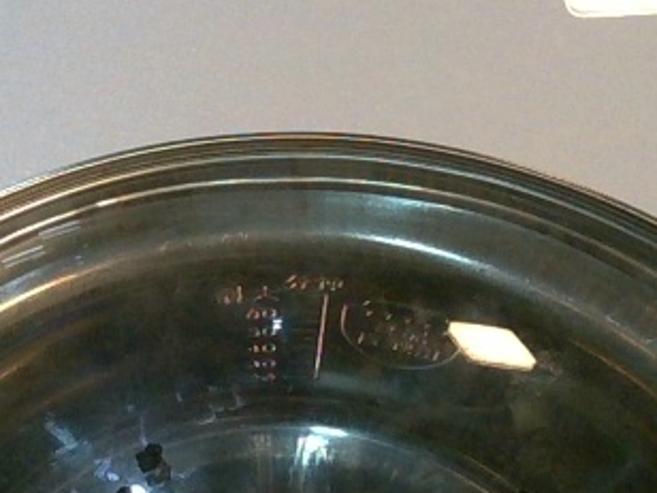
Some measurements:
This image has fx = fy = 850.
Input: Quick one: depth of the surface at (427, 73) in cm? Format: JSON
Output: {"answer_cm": 40.1}
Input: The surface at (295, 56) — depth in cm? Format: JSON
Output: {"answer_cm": 40.2}
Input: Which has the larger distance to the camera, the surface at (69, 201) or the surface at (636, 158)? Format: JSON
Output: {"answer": "surface at (636, 158)"}
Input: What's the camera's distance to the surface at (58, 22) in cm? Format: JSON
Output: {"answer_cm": 40.8}
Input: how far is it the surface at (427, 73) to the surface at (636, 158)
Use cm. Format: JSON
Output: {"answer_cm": 9.7}
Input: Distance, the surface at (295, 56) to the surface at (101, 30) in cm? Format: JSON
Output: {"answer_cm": 9.3}
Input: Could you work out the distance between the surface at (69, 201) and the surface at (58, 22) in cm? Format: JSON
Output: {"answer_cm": 26.8}
